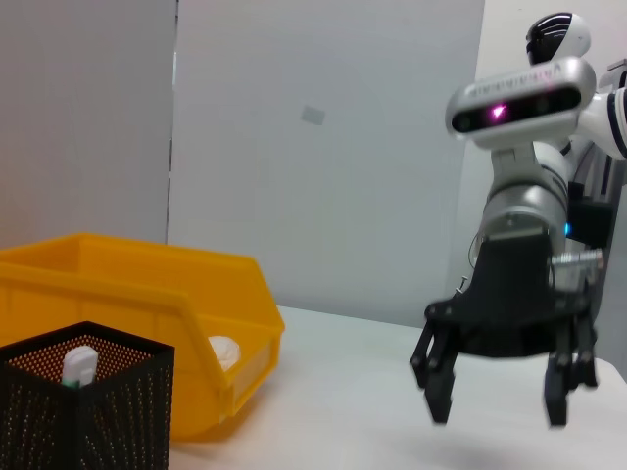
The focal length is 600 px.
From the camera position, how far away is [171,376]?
34.7 centimetres

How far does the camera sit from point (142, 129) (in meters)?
0.835

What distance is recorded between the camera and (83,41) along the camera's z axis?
2.496 ft

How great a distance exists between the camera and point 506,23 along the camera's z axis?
7.751 feet

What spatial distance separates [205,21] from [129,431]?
636mm

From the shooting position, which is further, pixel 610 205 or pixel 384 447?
pixel 610 205

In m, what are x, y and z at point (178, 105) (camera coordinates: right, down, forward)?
(-0.179, -0.186, 0.840)

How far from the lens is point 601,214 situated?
73.93 inches

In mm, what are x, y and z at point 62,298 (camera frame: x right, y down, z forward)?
(-182, 45, 448)

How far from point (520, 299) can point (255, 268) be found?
0.805ft

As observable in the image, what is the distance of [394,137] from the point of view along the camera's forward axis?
2.606 feet

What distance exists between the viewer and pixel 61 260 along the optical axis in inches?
22.05

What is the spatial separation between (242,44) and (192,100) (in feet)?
0.340

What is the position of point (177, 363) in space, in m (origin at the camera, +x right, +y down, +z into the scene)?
(-0.093, 0.091, 0.433)

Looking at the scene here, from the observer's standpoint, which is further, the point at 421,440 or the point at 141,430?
the point at 421,440

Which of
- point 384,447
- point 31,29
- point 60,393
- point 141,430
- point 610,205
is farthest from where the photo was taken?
point 610,205

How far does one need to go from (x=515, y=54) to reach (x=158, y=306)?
2291 millimetres

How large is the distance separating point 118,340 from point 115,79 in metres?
0.541

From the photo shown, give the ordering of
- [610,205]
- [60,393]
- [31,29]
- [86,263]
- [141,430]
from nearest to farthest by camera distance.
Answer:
[60,393] < [141,430] < [86,263] < [31,29] < [610,205]

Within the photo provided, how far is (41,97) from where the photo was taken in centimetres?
71.7

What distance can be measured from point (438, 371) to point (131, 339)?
19.4 cm

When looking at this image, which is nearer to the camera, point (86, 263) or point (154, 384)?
point (154, 384)

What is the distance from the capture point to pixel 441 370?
38.9 cm
